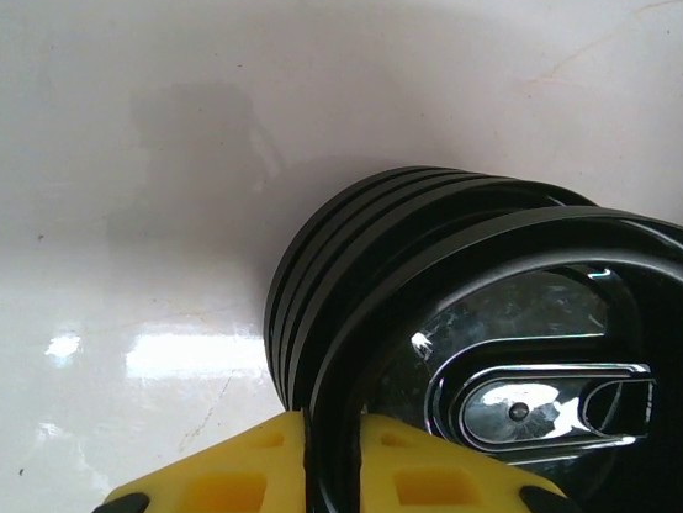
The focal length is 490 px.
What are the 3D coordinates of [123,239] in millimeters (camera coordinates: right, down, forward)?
(-60, -5, 132)

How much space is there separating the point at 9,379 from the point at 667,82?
0.758 ft

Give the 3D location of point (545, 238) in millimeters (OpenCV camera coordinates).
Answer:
(33, -3, 79)

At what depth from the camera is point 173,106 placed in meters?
0.13

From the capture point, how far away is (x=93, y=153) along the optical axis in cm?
12.5

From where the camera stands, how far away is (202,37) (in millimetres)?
126

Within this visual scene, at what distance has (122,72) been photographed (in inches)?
4.83

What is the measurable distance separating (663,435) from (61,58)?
171 millimetres

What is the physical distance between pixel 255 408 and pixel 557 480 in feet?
0.29

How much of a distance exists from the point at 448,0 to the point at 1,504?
0.657ft

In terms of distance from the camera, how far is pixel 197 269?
0.14m

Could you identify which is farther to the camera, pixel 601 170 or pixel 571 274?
pixel 601 170

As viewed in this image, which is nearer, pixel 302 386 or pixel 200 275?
pixel 302 386

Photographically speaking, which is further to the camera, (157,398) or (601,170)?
(601,170)

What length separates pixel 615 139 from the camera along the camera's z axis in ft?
0.56

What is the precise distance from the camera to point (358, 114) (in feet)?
0.47

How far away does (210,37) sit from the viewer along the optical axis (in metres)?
0.13

